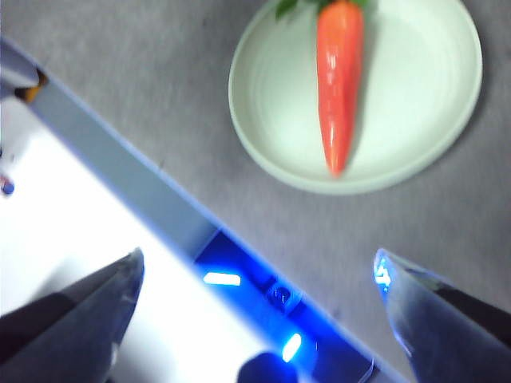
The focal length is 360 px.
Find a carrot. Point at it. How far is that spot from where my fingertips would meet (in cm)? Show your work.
Where the fingertips would meet: pixel (261, 259), depth ≈ 13.4 cm
Carrot: pixel (339, 39), depth ≈ 27.9 cm
Ahead = object depth - fingertip depth = 27.9 - 13.4 = 14.5 cm
Right of the fingertips ≈ 6.0 cm
Down from the fingertips ≈ -14.3 cm
Straight-line distance = √(ahead² + right² + down²) = √(14.5² + 6.0² + (-14.3)²) = 21.2 cm
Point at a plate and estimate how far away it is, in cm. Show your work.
Position in the image: (423, 59)
Edge pixels: (228, 96), (477, 96)
Size in pixels = 477 - 228 = 249 px
Real size ≈ 19.3 cm
Distance from the camera = focal length × real size / size in pixels = 360 × 19.3 / 249 = 27.9 cm
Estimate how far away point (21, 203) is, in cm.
40.6
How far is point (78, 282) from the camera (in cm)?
7.7
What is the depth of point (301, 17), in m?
0.333
